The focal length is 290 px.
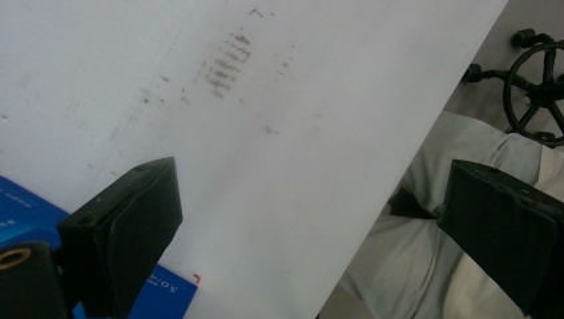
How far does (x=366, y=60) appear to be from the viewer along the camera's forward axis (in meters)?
0.329

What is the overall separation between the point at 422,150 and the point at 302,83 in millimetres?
264

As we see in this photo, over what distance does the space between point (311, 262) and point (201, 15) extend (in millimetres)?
305

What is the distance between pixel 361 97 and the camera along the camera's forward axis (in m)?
0.331

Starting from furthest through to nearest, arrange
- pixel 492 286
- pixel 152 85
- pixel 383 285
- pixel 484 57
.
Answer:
pixel 484 57 → pixel 383 285 → pixel 492 286 → pixel 152 85

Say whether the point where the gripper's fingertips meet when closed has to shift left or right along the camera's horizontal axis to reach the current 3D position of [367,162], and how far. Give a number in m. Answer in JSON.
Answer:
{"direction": "right", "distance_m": 0.090}

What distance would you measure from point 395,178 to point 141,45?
1.057ft

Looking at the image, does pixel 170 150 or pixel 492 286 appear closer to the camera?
pixel 170 150

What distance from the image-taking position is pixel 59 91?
30.8 cm

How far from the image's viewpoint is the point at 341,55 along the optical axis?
327 millimetres

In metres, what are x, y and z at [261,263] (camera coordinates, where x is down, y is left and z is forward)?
(0.120, 0.024, 0.333)

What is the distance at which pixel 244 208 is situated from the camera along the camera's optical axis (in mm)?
328

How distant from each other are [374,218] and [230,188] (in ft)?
0.562

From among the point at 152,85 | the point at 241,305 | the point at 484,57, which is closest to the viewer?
the point at 152,85

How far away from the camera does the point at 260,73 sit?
321 mm

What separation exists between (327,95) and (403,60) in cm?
9.8

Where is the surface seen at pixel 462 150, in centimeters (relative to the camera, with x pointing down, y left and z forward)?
(-1.4, -28.6, 45.7)

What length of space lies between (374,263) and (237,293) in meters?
0.249

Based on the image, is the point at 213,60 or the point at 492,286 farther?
the point at 492,286

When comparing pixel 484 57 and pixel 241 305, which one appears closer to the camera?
pixel 241 305

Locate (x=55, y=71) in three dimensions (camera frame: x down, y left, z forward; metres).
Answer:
(-0.095, 0.243, 0.307)

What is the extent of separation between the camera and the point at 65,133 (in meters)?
0.311

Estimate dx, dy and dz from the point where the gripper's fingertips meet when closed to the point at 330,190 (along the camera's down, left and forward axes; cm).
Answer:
(2.8, -4.6, 22.1)

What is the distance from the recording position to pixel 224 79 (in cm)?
31.9

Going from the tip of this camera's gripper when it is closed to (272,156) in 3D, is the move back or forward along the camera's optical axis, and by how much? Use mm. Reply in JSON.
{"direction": "forward", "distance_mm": 214}

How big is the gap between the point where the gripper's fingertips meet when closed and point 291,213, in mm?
226

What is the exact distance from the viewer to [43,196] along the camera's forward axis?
0.313 metres
